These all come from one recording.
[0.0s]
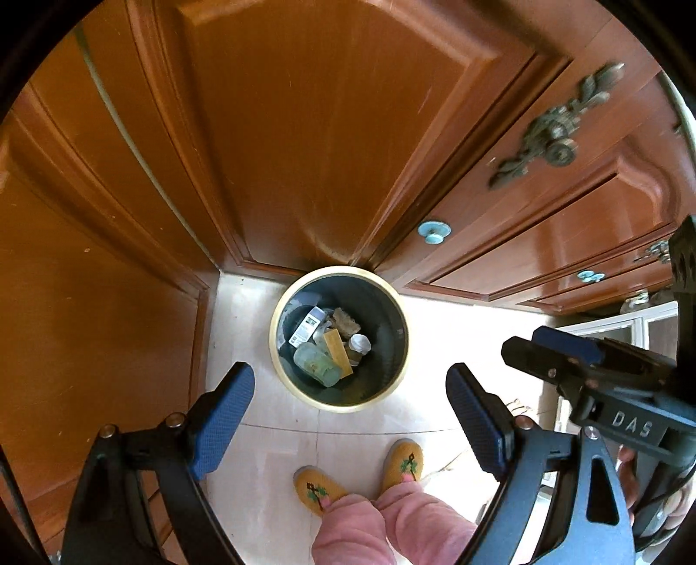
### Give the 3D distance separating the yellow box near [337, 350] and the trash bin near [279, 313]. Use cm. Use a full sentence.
The segment joining the yellow box near [337, 350] and the trash bin near [279, 313] has a length of 22.8 cm.

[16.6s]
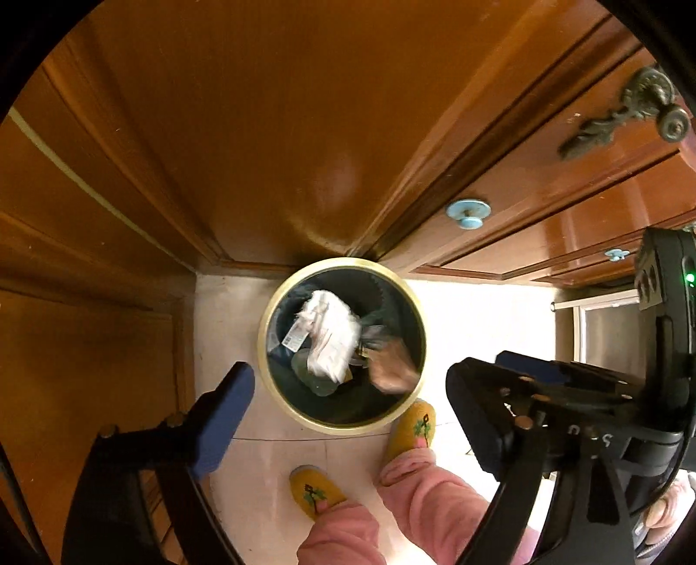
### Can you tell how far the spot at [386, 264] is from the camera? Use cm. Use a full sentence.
Looking through the camera, the spot at [386, 264] is about 37.9 cm away.

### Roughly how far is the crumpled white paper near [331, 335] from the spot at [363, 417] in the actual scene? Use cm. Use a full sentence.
A string stretched from the crumpled white paper near [331, 335] to the spot at [363, 417] would measure 16.8 cm.

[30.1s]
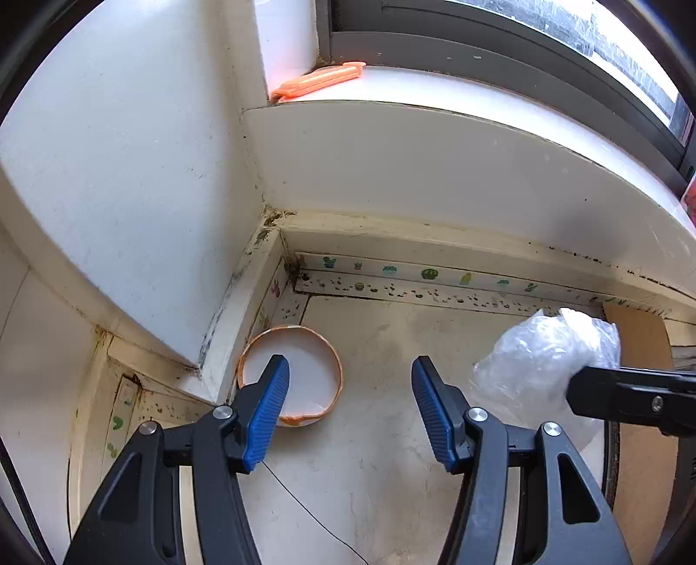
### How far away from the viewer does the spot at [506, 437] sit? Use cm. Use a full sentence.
The image puts the spot at [506, 437] at a depth of 6.0 cm.

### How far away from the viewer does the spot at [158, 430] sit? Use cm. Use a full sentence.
In camera coordinates, the spot at [158, 430] has a depth of 6.1 cm.

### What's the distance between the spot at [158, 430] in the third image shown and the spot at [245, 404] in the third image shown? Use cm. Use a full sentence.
The spot at [158, 430] in the third image shown and the spot at [245, 404] in the third image shown sit about 3.2 cm from each other.

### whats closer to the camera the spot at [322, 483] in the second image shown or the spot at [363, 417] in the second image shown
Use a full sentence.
Checking the spot at [322, 483] in the second image shown against the spot at [363, 417] in the second image shown, the one with less depth is the spot at [363, 417] in the second image shown.

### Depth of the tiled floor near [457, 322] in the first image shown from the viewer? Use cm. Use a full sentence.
The tiled floor near [457, 322] in the first image shown lies at roughly 71.5 cm from the camera.

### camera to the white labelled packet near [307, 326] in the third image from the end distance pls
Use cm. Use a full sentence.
The white labelled packet near [307, 326] in the third image from the end appears at a camera distance of 58.8 cm.

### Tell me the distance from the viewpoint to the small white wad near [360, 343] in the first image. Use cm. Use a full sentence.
The image puts the small white wad near [360, 343] in the first image at a depth of 58.6 cm.

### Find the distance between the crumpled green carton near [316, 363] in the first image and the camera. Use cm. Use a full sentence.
The crumpled green carton near [316, 363] in the first image appears at a camera distance of 54.8 cm.

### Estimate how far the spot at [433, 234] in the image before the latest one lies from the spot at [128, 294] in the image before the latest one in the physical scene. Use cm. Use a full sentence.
The distance from the spot at [128, 294] in the image before the latest one to the spot at [433, 234] in the image before the latest one is 34.6 cm.

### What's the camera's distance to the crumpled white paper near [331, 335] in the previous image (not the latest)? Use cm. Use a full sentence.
The estimated depth of the crumpled white paper near [331, 335] in the previous image (not the latest) from the camera is 48.0 cm.

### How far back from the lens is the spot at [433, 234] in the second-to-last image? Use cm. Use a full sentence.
From where the picture was taken, the spot at [433, 234] in the second-to-last image is about 26.2 cm away.

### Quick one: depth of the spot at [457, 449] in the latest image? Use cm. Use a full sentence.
The z-distance from the camera to the spot at [457, 449] in the latest image is 6.2 cm.

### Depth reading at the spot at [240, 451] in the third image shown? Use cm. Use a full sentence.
Seen from the camera, the spot at [240, 451] in the third image shown lies at a depth of 6.1 cm.

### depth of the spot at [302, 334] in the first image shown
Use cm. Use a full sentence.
Measured from the camera, the spot at [302, 334] in the first image shown is 58.3 cm away.

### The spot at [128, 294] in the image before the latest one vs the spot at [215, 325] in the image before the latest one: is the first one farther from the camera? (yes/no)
no

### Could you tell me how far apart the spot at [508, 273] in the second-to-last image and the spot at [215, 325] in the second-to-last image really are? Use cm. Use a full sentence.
Going straight from the spot at [508, 273] in the second-to-last image to the spot at [215, 325] in the second-to-last image covers 64.4 cm.

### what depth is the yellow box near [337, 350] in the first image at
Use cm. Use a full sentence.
The z-distance from the camera to the yellow box near [337, 350] in the first image is 57.6 cm.

